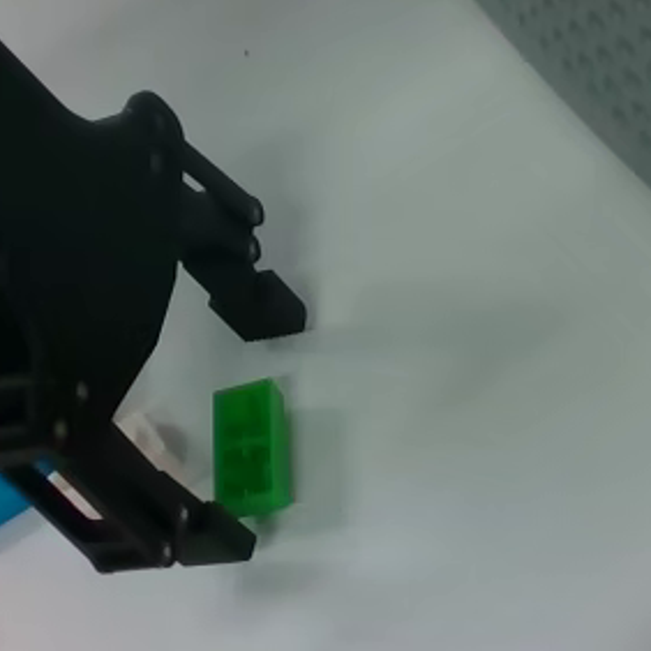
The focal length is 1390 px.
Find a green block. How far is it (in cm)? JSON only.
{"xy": [250, 451], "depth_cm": 33.4}
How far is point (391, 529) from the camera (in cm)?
32.2
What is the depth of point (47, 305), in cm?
25.4
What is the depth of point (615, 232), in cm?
34.1
